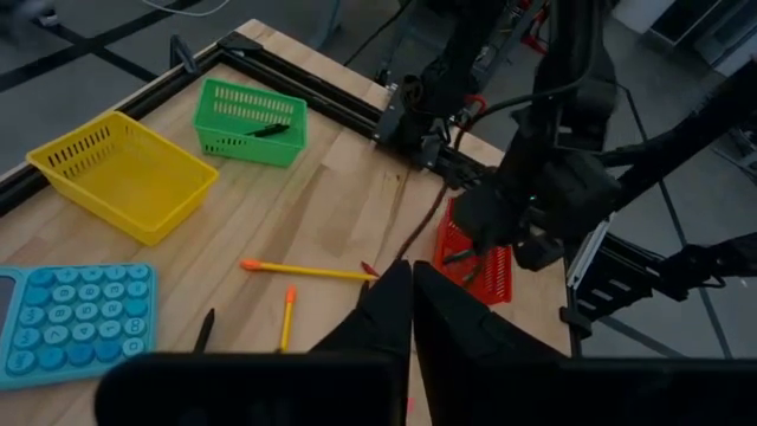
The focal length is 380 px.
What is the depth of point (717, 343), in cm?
224.6
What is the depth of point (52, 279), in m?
0.357
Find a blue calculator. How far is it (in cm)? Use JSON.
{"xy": [77, 309], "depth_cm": 34.8}
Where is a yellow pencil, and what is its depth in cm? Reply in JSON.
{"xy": [253, 265], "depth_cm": 46.4}
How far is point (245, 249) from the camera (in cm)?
48.1
